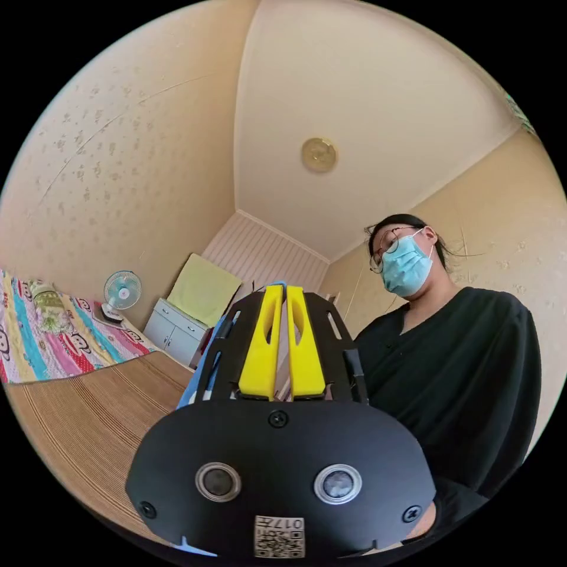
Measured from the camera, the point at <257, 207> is 3.4 m away.
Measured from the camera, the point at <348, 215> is 2.5 m away.
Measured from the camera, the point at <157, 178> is 1.2 m away.
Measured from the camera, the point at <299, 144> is 1.7 m away.
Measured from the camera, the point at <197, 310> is 2.6 m away.
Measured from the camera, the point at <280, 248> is 3.8 m away.
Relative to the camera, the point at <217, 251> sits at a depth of 3.3 m.
